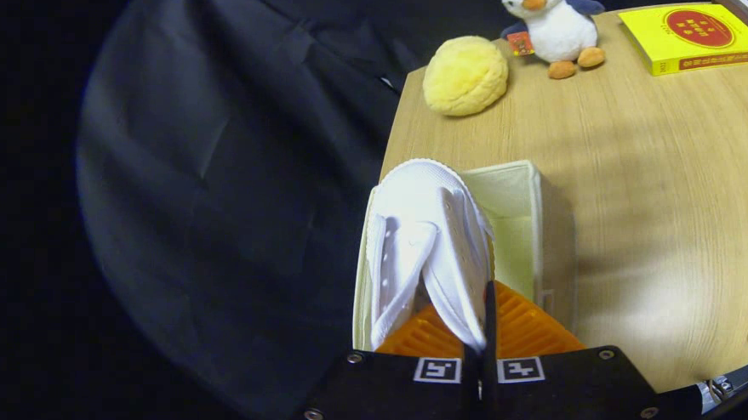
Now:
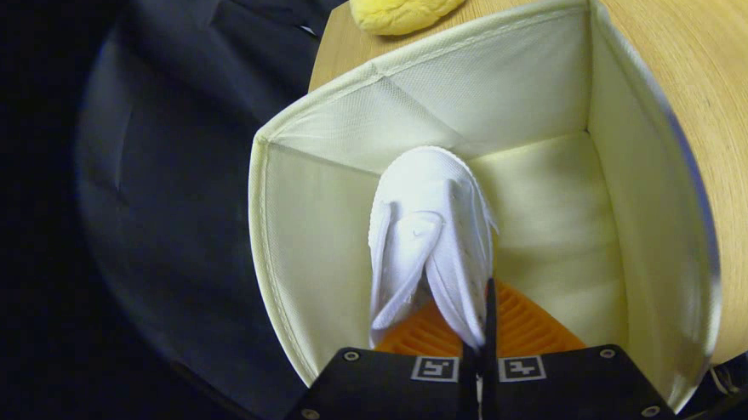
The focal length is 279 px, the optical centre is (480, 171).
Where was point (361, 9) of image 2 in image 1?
[430, 96]
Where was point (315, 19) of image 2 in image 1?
[393, 75]
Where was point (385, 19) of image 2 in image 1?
[447, 106]
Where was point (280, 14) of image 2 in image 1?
[364, 65]
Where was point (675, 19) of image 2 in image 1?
[659, 110]
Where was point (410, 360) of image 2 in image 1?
on the gripper
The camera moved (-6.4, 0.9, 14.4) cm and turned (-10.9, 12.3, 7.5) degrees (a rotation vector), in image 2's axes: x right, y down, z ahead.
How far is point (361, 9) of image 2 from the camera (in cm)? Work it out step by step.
In image 1: (430, 96)
Lens distortion: too large to triangulate
Depth ≈ 26.5 cm
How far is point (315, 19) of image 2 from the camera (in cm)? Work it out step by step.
In image 1: (393, 75)
Lens distortion: too large to triangulate
Depth ≈ 60.2 cm
